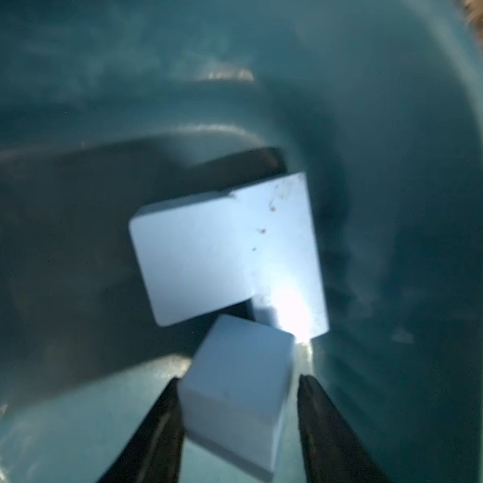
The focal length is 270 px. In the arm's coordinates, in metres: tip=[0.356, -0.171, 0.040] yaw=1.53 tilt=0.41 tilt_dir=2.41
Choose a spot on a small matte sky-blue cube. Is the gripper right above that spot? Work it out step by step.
Small matte sky-blue cube: at (235, 389)
Spot straight below the gripper: (238, 387)
Offset right in the image: about -0.006 m
Offset up in the image: about 0.013 m
Image right, in the arm's axes = (cos(yaw), sin(yaw)) = (cos(1.53), sin(1.53)) = (0.041, 0.999)
Image up, in the arm's axes = (-sin(yaw), cos(yaw)) = (-0.999, 0.041)
Move = offset right * image right + offset up * image up = -0.006 * (0.041, 0.999) + 0.013 * (-0.999, 0.041) = (-0.013, -0.005) m
Target = tip + move = (0.356, -0.171) + (-0.013, -0.005) = (0.343, -0.176) m
Length of the move = sqrt((-0.013)^2 + (-0.005)^2) = 0.014 m
Lined up (within 0.02 m)? 0.014 < 0.02, so yes
